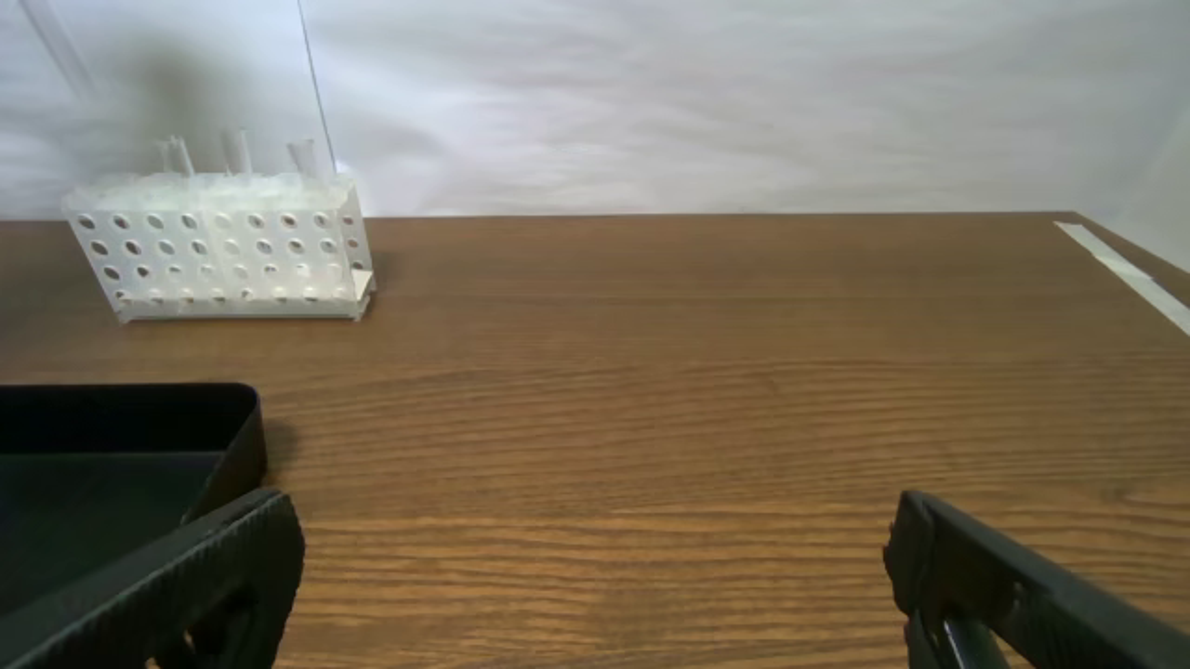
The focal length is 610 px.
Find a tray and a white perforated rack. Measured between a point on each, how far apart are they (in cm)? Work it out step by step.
Tray: pixel (131, 458), depth ≈ 32.8 cm
White perforated rack: pixel (229, 244), depth ≈ 41.8 cm
Offset in the image plane ≈ 13.1 cm
Depth offset = 41.8 - 32.8 = 9.0 cm
Total distance = √(offset in the image plane² + depth offset²) = √(13.1² + 9.0²) = 15.9 cm
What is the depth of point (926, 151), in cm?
61.3
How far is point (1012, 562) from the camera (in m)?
0.070
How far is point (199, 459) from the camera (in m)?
0.328
